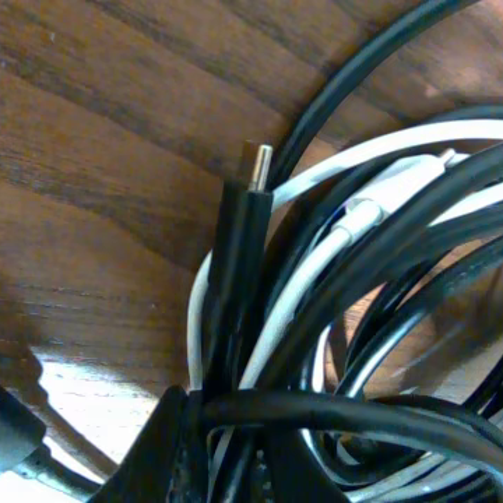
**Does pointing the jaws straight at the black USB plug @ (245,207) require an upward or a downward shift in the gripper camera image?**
up

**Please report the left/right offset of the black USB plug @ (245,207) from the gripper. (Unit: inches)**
right by 0.2

